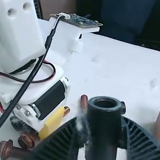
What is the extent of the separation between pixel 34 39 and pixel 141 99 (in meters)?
0.211

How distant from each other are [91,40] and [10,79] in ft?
1.035

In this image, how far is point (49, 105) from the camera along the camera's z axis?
19.0cm

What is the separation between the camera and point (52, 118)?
0.205m

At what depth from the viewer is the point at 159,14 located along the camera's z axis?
61.8 cm

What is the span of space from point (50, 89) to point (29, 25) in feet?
0.187

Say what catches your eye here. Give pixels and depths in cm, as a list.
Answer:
- white table [134, 72]: 37.9 cm

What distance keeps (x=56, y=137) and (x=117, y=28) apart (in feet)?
1.528

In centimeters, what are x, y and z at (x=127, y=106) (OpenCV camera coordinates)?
(6.8, 3.9, 30.3)

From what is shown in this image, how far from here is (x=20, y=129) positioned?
252 mm

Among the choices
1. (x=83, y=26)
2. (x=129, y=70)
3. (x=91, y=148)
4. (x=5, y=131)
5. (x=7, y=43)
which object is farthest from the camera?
(x=129, y=70)

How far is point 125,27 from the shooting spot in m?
0.523

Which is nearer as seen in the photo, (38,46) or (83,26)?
(38,46)

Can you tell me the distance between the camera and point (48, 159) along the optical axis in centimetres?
9.3

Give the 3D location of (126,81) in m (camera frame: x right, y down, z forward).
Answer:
(0.078, 0.002, 0.355)

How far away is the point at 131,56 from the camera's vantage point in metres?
0.423

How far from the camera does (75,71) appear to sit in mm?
368

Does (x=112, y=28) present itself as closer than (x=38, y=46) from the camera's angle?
No
